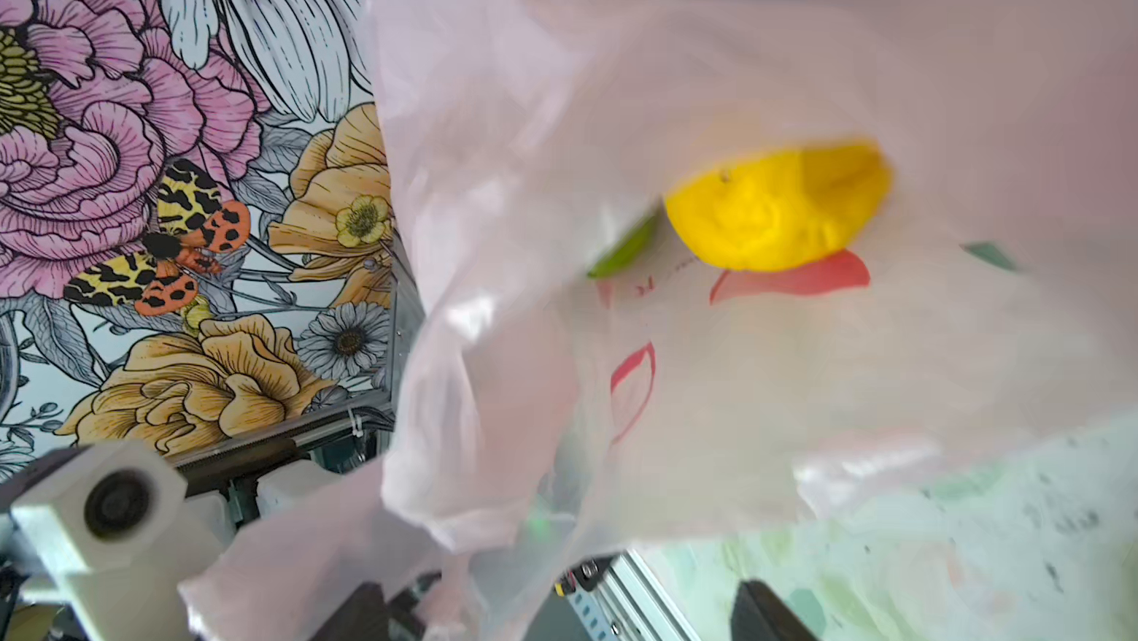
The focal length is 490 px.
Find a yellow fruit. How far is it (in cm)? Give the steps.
Position in the image: (770, 214)
Edge pixels: (768, 155), (800, 264)
Size in pixels = √((800 - 768)² + (264 - 155)²) = 114 px
Real size ≈ 3.7 cm
Depth = focal length × real size / size in pixels = 490 × 3.7 / 114 = 15.9 cm
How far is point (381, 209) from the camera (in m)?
0.537
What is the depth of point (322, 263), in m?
0.537
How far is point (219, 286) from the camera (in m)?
0.487
